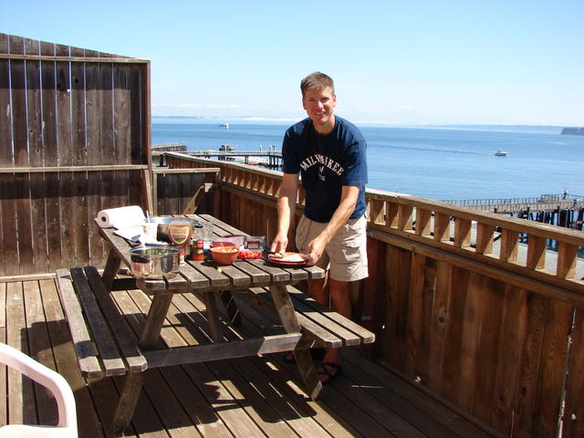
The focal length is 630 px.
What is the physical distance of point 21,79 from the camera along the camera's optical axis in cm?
576

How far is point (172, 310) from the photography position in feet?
16.3

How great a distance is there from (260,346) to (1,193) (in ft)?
12.2

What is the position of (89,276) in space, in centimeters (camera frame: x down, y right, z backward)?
(39, -136, -420)

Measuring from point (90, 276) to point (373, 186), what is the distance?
228ft

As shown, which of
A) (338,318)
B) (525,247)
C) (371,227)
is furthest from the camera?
(525,247)

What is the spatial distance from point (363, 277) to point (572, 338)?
1301 mm

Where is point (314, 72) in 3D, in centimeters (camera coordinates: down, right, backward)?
(-81, 12, -344)

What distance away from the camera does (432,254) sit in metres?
3.58

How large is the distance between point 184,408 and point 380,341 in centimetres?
141

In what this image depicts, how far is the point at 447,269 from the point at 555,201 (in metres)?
45.4

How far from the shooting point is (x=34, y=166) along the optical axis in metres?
5.95

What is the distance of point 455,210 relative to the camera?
348 centimetres

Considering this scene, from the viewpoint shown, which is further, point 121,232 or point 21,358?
point 121,232

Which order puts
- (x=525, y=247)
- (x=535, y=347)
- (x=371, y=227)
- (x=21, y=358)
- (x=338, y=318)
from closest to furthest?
1. (x=21, y=358)
2. (x=535, y=347)
3. (x=338, y=318)
4. (x=371, y=227)
5. (x=525, y=247)

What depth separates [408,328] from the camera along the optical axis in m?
3.87

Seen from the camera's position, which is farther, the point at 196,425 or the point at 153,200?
the point at 153,200

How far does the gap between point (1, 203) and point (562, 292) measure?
16.3ft

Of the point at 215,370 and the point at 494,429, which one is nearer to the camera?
the point at 494,429

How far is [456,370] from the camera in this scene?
346 cm

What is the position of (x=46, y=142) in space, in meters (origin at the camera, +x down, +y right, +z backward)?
(-0.73, -2.35, -5.97)

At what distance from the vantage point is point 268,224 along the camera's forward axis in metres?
5.77

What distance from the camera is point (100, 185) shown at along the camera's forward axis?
6254 millimetres
